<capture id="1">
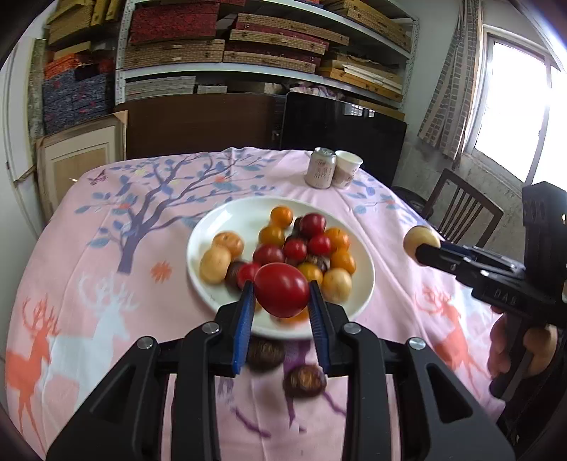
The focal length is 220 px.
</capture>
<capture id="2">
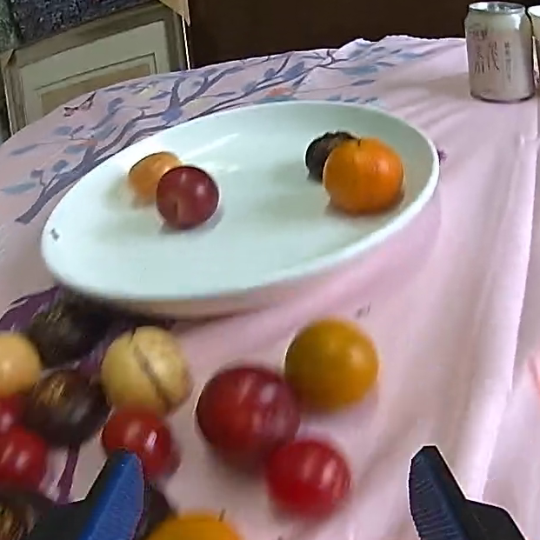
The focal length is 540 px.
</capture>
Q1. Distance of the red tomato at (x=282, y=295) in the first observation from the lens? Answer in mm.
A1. Approximately 109 mm.

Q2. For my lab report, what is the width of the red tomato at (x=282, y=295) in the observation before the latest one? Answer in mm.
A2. I'd say 29 mm.

